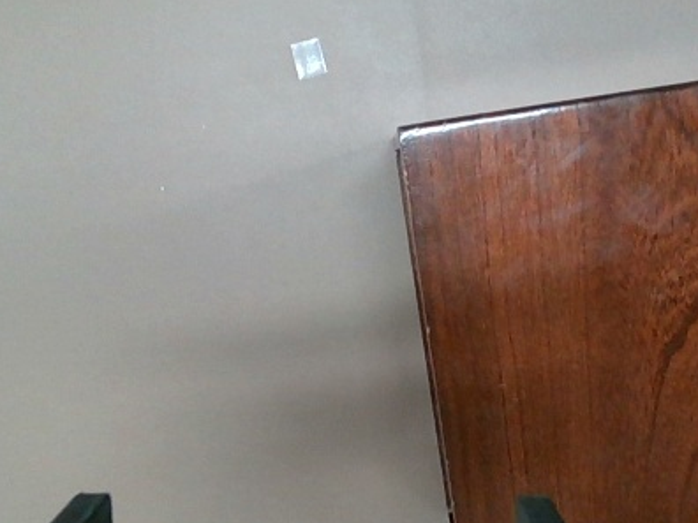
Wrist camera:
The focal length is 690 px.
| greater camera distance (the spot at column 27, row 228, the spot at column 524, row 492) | The spot at column 27, row 228 |
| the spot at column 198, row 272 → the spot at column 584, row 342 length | 34 cm |
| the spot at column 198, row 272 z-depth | 60 cm |
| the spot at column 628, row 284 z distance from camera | 37 cm |
